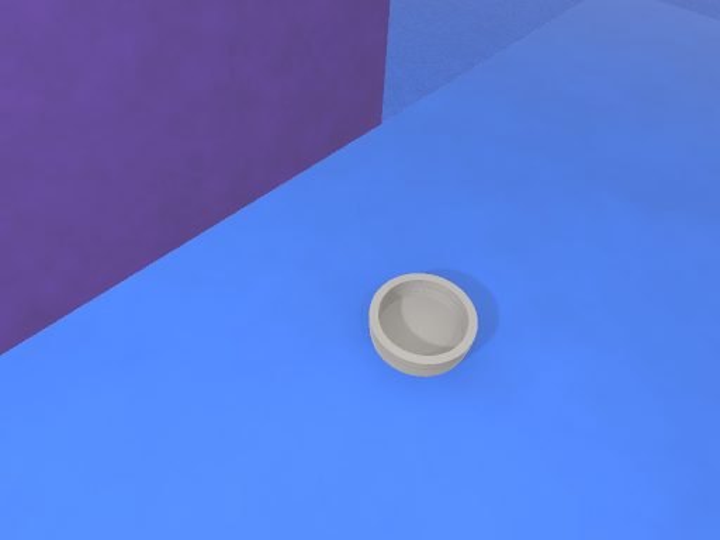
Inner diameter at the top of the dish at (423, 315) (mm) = 48 mm
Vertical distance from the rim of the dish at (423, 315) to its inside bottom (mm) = 14 mm
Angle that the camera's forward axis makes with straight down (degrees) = 39 deg
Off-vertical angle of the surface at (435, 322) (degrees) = 90 deg
